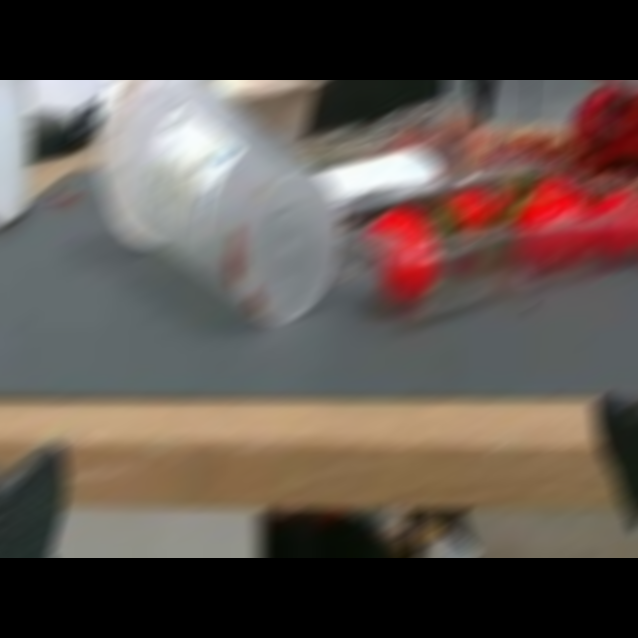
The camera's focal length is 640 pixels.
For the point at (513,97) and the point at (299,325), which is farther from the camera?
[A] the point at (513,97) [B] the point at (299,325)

A

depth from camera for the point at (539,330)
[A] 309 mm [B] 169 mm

A

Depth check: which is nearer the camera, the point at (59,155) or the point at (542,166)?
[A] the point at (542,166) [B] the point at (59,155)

A

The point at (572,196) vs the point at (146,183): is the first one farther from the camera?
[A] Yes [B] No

A

